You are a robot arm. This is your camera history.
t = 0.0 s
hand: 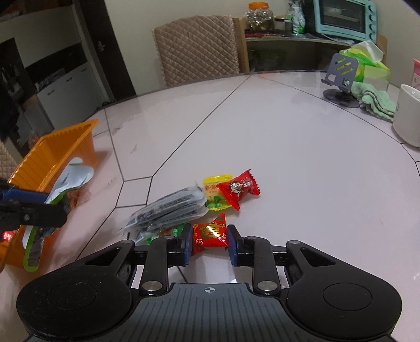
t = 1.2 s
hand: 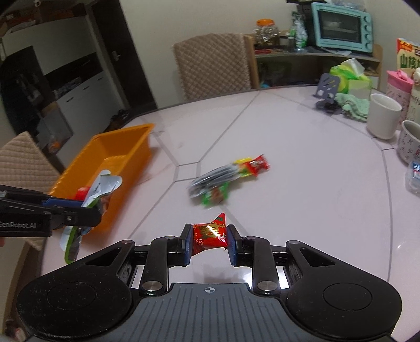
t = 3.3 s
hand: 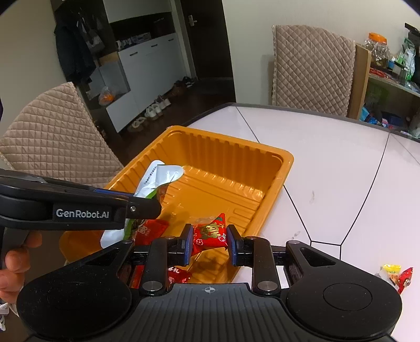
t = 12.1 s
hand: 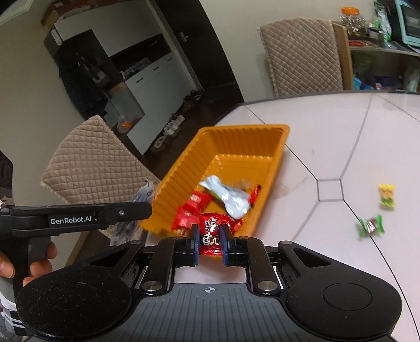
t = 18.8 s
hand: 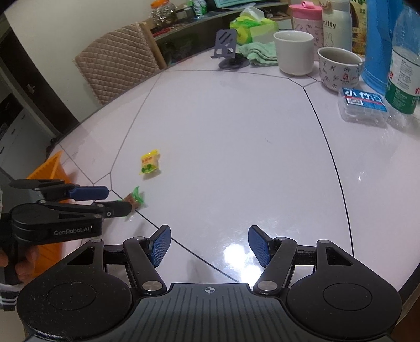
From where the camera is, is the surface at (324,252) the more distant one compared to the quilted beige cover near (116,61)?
no
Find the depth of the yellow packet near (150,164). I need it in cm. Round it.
29
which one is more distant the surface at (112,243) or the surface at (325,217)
surface at (112,243)
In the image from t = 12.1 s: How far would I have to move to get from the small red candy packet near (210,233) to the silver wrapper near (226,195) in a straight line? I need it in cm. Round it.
21
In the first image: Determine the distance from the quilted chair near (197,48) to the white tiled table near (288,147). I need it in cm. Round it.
92
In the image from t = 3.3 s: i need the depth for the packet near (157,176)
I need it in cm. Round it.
19
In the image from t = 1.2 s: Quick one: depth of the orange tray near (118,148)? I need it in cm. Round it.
47
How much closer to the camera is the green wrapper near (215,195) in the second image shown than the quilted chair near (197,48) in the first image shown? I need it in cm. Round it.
56
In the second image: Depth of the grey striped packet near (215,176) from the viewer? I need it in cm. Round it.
31
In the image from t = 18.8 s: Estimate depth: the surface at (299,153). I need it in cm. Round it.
24
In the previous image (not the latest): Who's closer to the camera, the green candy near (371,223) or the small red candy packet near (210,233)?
small red candy packet
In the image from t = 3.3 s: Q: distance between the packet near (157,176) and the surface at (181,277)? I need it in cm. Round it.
12
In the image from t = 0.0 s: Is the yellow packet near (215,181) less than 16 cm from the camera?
no
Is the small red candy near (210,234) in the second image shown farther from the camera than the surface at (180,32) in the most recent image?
no
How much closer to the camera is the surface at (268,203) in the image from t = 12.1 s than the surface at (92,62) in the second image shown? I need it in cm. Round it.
184
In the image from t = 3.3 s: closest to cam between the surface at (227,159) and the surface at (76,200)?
surface at (76,200)
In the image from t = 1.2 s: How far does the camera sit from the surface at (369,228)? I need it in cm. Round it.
20
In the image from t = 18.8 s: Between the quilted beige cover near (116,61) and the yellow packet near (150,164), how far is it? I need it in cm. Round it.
99
